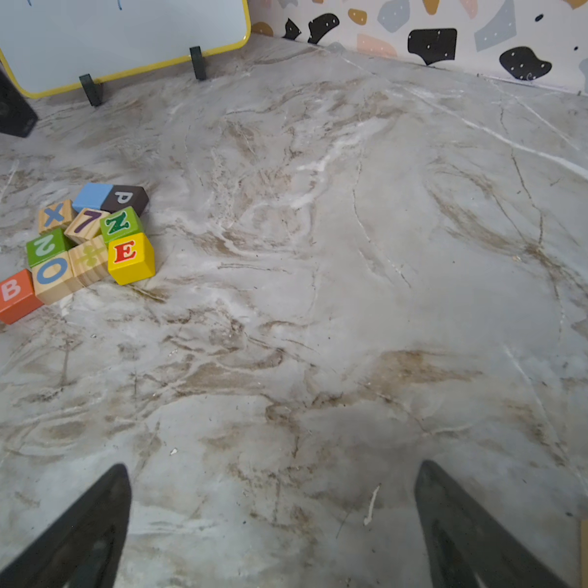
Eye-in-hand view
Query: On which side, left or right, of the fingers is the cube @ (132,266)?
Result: Left.
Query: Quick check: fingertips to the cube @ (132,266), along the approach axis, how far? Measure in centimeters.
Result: Approximately 16.2 cm.
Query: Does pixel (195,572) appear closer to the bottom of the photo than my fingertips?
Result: Yes.
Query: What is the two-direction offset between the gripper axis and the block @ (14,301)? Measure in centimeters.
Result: 19.4 cm left, 2.7 cm down.
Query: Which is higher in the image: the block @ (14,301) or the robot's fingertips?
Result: The block @ (14,301).
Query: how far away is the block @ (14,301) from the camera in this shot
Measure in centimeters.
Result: Approximately 24.3 cm.
